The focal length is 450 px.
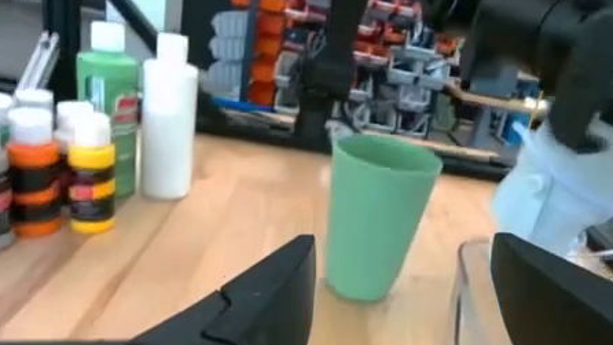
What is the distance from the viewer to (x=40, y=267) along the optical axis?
356 mm

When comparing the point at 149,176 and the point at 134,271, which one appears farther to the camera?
the point at 149,176

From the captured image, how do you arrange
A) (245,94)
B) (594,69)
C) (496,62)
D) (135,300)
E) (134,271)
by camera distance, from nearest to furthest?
(594,69)
(496,62)
(135,300)
(134,271)
(245,94)

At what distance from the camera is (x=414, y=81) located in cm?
209.8

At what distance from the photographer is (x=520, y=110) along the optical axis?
2.04m

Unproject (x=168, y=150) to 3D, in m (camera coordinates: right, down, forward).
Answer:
(-0.135, -0.022, 0.462)

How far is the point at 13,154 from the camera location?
1.196ft

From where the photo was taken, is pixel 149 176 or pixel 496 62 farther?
pixel 149 176

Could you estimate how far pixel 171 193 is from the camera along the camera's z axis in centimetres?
47.9

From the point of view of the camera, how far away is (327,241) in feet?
1.20

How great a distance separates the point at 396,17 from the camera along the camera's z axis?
2092mm

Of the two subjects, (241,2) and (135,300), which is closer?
(135,300)

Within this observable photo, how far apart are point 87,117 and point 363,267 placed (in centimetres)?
25.4

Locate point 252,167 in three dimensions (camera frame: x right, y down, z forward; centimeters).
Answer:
(-6.9, -0.7, 60.4)

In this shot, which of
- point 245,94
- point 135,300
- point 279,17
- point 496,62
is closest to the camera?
point 496,62

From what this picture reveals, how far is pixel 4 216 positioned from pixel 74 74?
36.8cm

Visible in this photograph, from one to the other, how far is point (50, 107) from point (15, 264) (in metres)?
0.14

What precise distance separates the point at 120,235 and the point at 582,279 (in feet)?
1.31

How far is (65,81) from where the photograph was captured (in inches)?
26.44

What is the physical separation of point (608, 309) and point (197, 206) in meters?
0.45

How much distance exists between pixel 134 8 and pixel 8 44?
3633mm

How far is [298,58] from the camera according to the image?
0.67m

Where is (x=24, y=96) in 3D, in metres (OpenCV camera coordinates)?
(-0.238, -0.064, 0.411)
